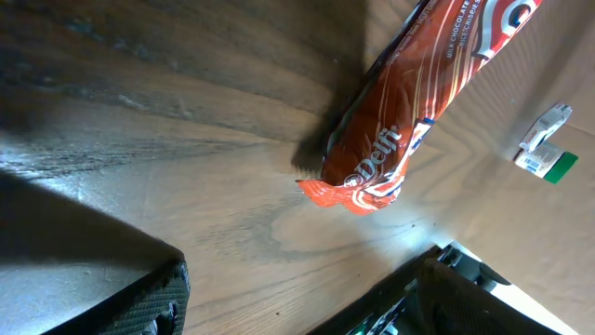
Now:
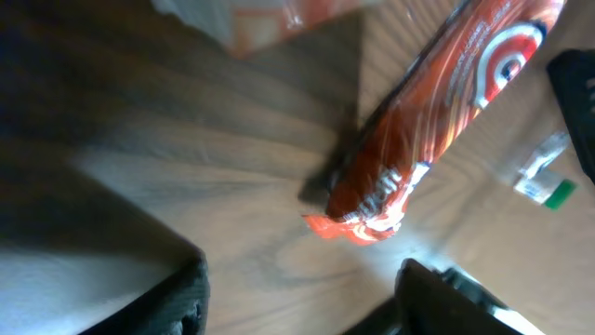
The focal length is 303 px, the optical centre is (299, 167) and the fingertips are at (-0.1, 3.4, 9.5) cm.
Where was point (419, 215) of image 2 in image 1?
[420, 188]
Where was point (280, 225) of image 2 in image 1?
[273, 192]
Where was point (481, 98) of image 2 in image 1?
[486, 48]
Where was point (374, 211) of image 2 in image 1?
[372, 173]
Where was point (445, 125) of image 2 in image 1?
[448, 78]
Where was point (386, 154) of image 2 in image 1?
[384, 111]
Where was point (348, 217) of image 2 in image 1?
[344, 180]
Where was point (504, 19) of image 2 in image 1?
out of view
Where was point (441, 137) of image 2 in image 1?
[443, 91]
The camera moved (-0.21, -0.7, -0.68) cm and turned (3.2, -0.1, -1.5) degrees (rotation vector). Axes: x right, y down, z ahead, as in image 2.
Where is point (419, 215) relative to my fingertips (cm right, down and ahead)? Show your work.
In image 1: (420, 188)
Lens distortion: small
With the camera's turn undone = (420, 188) rotated by (-3.2, 0.1, 1.5) degrees = (420, 208)
Parallax in y = 208 − 215 = -7 px, too small to triangulate
Estimated depth ≈ 24.9 cm
Right of the camera = (x − centre x) × depth ÷ focal length = (419 − 299) × 24.9 ÷ 303 = 9.9 cm
Down from the camera = (y − centre y) × depth ÷ focal length = (215 − 167) × 24.9 ÷ 303 = 3.9 cm
Offset = (right, down, depth) − fingertips = (9.9, 3.9, 24.9) − (-0.1, 3.4, 9.5) = (10.0, 0.5, 15.4) cm
Between the fingers? no
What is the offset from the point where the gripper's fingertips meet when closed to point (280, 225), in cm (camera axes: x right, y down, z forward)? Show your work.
In image 1: (273, 192)
Lens distortion: small
With the camera's turn undone = (273, 192) rotated by (-3.2, 0.1, 1.5) degrees = (273, 208)
Parallax in y = 208 − 225 = -17 px
Pixels from centre = 208 − 167 = 41 px
Depth = (focal length × move down − pixels from centre × move ahead) ÷ parallax = (303 × (-0.7) − 41 × (-0.68)) ÷ (-17) = (-212.1 − (-27.88)) ÷ (-17) = -184.22 ÷ (-17) = 10.8 cm
Right of the camera = (x − centre x) × depth ÷ focal length = (280 − 299) × 10.8 ÷ 303 = -0.7 cm
Down from the camera = (y − centre y) × depth ÷ focal length = (225 − 167) × 10.8 ÷ 303 = 2.1 cm
Offset = (right, down, depth) − fingertips = (-0.7, 2.1, 10.8) − (-0.1, 3.4, 9.5) = (-0.6, -1.3, 1.3) cm
Between the fingers? no
